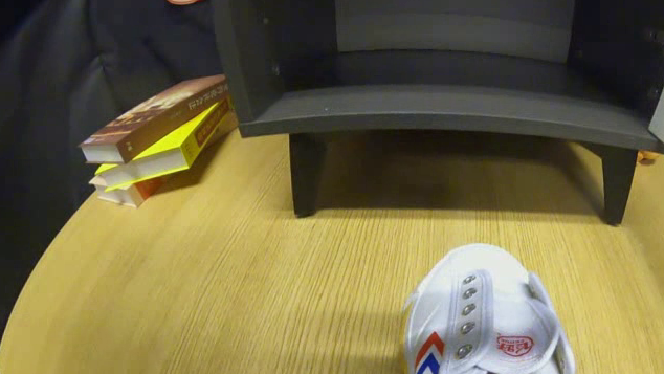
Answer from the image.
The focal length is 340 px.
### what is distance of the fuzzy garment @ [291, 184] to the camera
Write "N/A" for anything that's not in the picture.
N/A

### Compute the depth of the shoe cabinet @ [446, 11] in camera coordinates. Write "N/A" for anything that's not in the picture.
40.6 cm.

